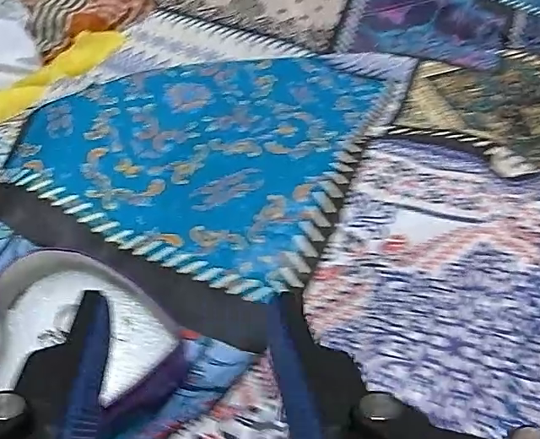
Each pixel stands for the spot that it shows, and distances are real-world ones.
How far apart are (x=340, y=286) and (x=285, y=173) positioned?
0.083 meters

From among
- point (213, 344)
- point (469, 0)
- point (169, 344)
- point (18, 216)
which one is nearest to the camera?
point (169, 344)

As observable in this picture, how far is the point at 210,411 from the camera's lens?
0.678 feet

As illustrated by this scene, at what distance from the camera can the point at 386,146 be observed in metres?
0.330

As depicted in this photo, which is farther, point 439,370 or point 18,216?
point 18,216

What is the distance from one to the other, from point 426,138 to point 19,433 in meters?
0.317

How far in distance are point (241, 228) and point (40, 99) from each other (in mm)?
288

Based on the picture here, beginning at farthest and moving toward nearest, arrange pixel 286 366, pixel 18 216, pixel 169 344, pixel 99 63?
pixel 99 63 → pixel 18 216 → pixel 169 344 → pixel 286 366

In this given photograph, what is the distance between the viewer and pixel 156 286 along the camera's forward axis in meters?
0.277

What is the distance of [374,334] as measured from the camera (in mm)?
218

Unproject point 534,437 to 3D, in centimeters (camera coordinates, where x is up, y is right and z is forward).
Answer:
(-3.7, 4.6, 7.5)

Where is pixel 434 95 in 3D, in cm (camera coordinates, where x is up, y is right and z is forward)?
(10.0, 14.0, 41.4)

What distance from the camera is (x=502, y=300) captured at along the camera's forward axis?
0.710 feet

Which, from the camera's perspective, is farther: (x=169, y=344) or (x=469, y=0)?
(x=469, y=0)

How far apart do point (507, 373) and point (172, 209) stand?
0.208 m

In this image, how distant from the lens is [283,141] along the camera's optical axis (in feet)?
1.116

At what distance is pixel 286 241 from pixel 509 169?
16.0 cm

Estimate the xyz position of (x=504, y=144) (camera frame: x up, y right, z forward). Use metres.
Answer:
(0.050, 0.173, 0.351)

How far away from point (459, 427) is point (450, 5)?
1.778 ft

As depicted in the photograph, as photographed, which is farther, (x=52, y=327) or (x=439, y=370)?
(x=52, y=327)

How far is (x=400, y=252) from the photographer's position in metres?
0.280

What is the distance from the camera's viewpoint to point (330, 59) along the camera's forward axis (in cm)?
45.5

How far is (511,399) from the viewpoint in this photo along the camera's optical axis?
7.62 inches
